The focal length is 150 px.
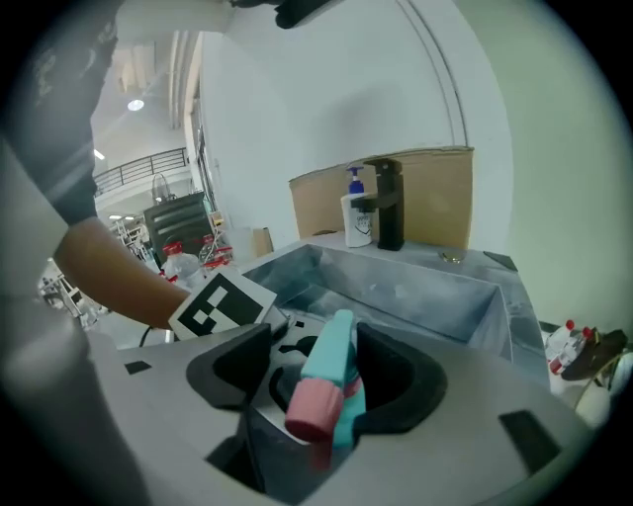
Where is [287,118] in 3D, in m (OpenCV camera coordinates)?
(-0.114, -0.556, 0.504)

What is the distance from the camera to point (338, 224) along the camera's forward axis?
20.25 inches

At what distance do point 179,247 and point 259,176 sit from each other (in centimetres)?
75.6

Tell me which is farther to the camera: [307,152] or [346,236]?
[307,152]

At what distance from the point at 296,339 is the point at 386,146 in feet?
1.511

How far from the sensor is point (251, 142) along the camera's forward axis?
76.5cm

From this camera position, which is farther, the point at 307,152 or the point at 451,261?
the point at 307,152

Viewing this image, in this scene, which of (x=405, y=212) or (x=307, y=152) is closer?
(x=405, y=212)

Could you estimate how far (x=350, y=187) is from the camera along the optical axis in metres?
0.314

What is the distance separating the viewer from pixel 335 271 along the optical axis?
0.385 meters

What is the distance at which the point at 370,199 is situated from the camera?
19.1cm

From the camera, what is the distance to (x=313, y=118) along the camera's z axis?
428 millimetres

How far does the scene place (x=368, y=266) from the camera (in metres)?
0.305

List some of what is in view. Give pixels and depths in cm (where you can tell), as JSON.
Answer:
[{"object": "white pump bottle", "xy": [355, 213]}, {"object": "black tap", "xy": [387, 203], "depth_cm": 21.8}]

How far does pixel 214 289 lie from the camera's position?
0.112 meters

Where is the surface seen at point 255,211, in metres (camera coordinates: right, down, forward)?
(-0.432, -0.278, 1.040)

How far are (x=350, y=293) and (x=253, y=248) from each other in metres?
0.981

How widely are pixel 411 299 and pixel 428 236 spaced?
163mm
